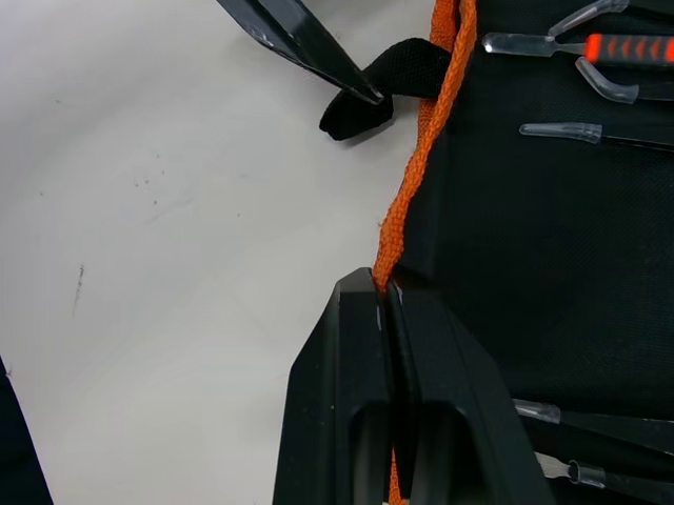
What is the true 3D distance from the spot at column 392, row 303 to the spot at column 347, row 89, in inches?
Approximately 3.2 inches.

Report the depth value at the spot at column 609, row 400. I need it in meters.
The spot at column 609, row 400 sits about 0.128 meters away.

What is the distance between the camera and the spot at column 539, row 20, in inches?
Approximately 6.0 inches.

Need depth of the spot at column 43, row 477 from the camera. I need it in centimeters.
The depth is 16.1 centimeters.

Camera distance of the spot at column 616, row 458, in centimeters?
Looks like 12.4 centimeters.

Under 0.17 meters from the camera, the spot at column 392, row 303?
yes

